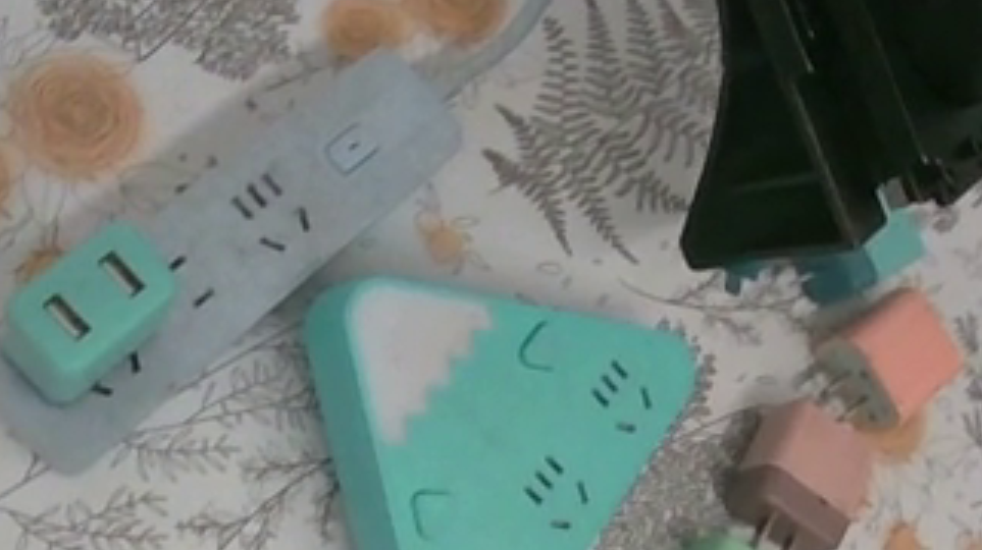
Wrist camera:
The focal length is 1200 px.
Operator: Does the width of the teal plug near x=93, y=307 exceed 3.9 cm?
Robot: no
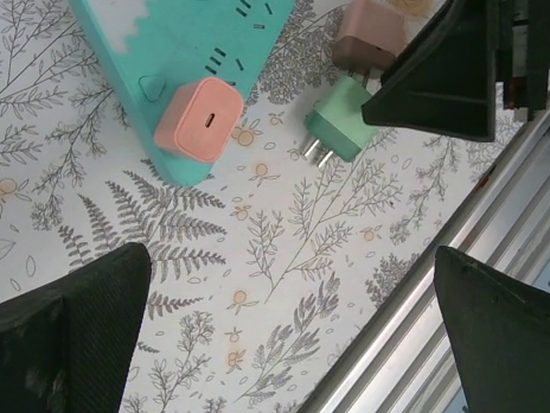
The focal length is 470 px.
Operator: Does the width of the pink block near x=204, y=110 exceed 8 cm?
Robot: no
